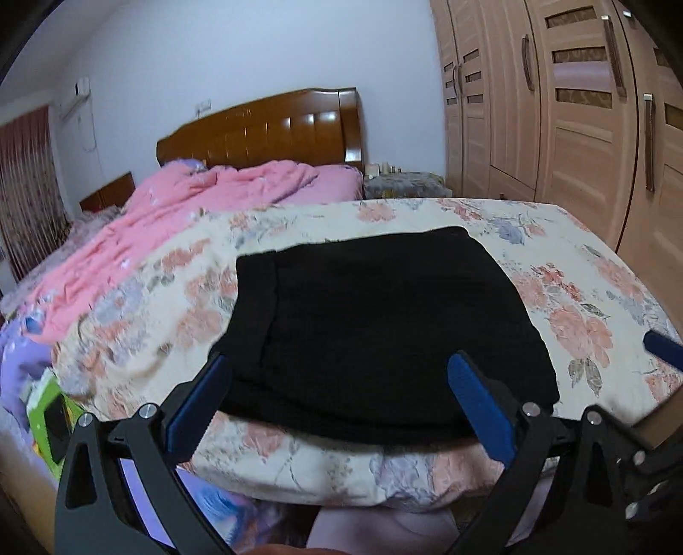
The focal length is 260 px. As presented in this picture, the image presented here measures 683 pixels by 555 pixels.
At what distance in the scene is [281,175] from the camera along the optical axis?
1333mm

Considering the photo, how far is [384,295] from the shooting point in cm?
24.2

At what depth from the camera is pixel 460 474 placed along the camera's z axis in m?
0.148

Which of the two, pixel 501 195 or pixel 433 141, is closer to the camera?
pixel 501 195

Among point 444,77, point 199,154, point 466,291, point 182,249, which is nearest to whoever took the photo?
point 466,291

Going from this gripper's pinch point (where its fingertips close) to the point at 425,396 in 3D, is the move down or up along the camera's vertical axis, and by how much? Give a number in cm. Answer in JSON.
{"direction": "down", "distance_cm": 4.4}

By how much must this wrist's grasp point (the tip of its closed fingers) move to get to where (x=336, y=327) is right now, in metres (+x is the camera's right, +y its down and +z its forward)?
(-0.003, 0.004, 0.090)

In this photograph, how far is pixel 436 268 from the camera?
266mm

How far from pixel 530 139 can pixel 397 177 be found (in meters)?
1.109

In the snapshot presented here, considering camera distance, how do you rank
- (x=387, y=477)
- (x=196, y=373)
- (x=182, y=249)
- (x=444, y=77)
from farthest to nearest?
1. (x=444, y=77)
2. (x=182, y=249)
3. (x=196, y=373)
4. (x=387, y=477)

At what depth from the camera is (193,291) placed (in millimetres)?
396

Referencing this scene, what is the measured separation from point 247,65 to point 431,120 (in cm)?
146.9

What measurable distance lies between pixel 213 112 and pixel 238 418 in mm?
2310

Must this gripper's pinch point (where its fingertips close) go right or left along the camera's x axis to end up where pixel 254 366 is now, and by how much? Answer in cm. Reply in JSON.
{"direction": "left", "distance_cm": 6.3}

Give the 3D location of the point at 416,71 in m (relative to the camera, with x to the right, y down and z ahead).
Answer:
(0.535, -1.484, 1.357)

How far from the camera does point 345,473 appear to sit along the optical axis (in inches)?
6.63

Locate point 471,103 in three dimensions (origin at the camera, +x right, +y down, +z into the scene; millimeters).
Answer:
(678, -930, 1013)

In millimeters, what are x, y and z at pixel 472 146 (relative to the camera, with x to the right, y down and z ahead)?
(705, -724, 1145)

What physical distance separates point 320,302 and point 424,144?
188.2 centimetres

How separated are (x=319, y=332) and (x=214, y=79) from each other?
2341 millimetres

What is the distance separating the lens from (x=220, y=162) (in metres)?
1.762

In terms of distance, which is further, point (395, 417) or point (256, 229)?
point (256, 229)

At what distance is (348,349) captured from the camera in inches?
7.77

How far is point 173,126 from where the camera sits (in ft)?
5.649

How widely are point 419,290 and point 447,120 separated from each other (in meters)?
1.808

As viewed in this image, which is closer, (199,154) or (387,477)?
(387,477)

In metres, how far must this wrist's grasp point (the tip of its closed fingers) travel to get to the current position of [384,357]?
0.065
